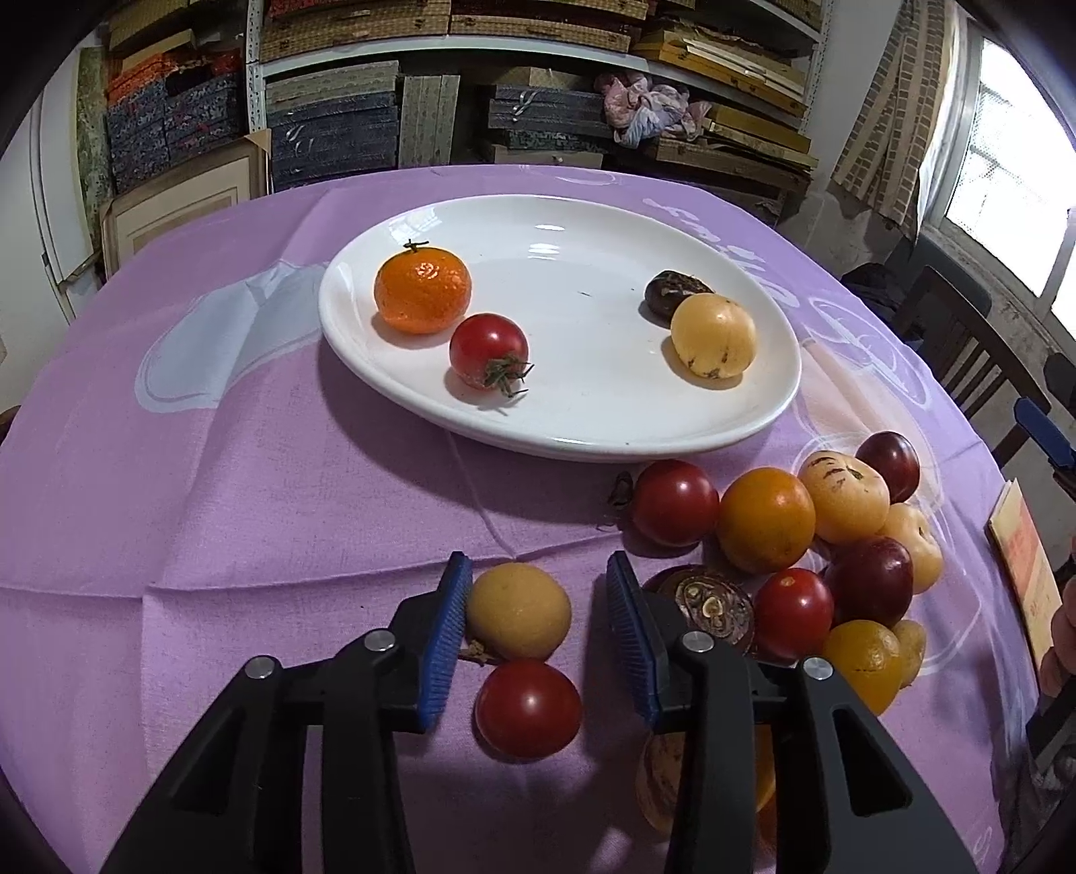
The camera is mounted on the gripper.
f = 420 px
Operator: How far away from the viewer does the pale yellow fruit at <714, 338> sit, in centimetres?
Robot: 17.5 centimetres
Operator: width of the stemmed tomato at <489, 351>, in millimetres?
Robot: 33 millimetres
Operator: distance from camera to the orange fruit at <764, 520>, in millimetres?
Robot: 118 millimetres
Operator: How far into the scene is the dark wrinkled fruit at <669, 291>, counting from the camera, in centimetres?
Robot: 20.8 centimetres
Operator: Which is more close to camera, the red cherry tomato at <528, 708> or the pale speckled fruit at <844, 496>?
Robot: The red cherry tomato
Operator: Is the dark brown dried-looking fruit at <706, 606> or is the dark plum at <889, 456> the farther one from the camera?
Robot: The dark plum
